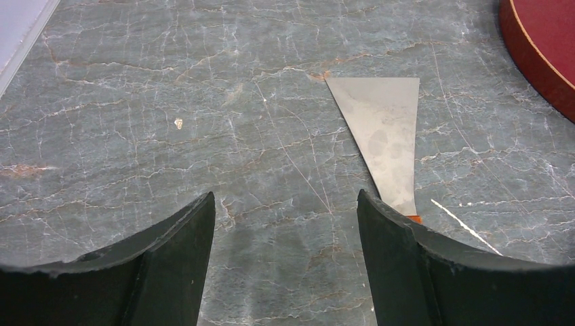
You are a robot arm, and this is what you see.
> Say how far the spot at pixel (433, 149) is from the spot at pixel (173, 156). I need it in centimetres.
Just about 20.0 cm.
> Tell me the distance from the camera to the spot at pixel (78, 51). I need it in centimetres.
The depth is 26.1 cm.
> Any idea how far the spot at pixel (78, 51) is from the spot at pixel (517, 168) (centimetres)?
Just about 38.2 cm.
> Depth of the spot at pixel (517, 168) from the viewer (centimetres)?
Maybe 22.4 cm.
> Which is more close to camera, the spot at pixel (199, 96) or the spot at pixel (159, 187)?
That's the spot at pixel (159, 187).
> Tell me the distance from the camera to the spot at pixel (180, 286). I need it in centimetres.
I'd estimate 9.8 cm.
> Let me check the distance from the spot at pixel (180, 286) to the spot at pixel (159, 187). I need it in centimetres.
Roughly 12.8 cm.
